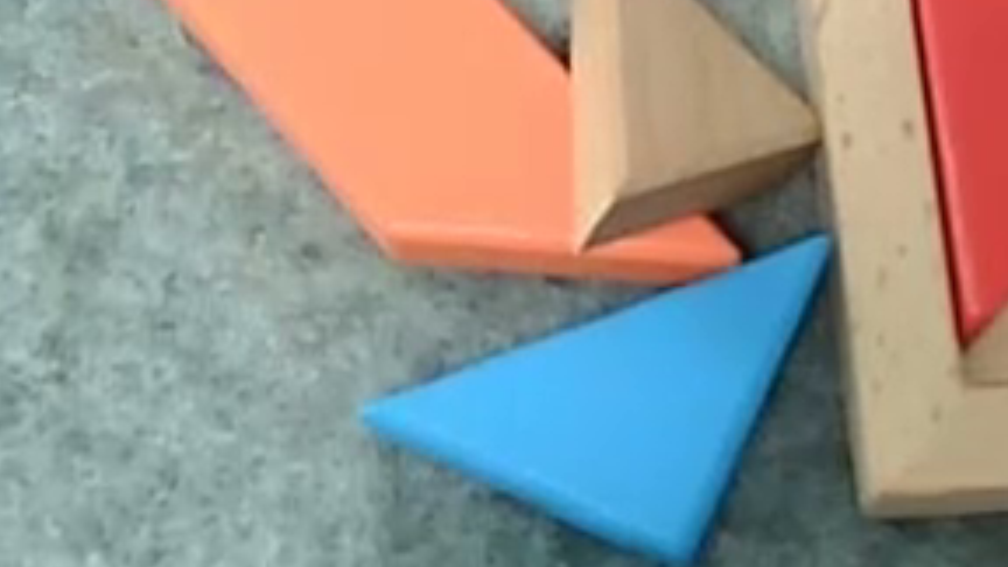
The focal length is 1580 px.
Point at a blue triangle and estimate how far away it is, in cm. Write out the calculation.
Position in the image: (614, 425)
Endpoints: (593, 322), (683, 561)
Span in the image = sqrt((683 - 593)^2 + (561 - 322)^2) = 255 px
True span: about 2.4 cm
Depth = focal length * true span / span in the image = 1580 * 2.4 / 255 = 14.9 cm
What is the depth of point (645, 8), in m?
0.154
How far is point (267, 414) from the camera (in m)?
0.161
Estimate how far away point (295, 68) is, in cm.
16.0
